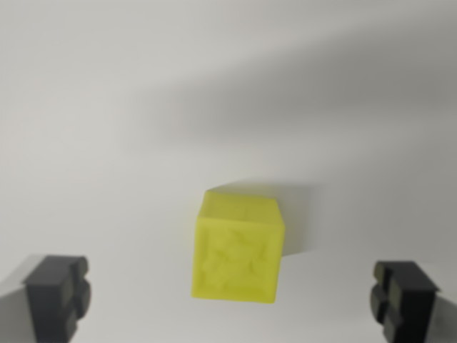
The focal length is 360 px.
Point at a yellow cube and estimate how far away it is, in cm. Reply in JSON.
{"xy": [240, 228], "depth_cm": 21.9}
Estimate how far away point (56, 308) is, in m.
0.089
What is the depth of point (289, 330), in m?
0.301
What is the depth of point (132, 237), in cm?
27.9
